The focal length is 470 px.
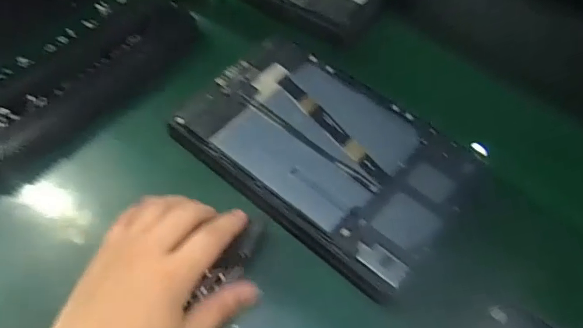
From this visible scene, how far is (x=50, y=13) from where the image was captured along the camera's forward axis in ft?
1.63

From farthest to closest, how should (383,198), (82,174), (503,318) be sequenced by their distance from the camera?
(82,174)
(383,198)
(503,318)

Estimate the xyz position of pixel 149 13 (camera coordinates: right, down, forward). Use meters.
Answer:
(-0.153, -0.162, 0.503)

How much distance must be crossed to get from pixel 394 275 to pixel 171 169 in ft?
0.72

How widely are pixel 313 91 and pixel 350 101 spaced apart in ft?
0.12

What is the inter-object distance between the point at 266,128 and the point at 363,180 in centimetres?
9.6

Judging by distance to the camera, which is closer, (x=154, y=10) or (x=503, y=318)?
(x=503, y=318)

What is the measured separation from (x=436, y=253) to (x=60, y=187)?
12.61 inches

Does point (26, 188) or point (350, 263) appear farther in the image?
point (26, 188)

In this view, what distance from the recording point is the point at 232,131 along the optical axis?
40.6cm

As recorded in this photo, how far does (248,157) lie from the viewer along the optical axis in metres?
0.39

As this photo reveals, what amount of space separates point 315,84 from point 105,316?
26.3 cm

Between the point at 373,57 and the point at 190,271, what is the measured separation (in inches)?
12.48

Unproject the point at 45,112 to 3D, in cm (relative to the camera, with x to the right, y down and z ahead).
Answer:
(-22.2, -4.6, 42.1)

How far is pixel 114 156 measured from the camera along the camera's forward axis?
426 millimetres

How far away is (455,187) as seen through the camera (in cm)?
38.0

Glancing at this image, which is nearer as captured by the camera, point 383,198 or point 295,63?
point 383,198

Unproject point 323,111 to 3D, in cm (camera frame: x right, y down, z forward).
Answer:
(2.9, -4.8, 42.2)

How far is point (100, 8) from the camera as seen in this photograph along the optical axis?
1.638ft

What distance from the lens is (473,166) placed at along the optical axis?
38.9 cm

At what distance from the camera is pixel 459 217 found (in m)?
0.37

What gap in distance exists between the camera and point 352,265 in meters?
0.35

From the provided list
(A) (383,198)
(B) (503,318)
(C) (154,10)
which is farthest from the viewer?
(C) (154,10)
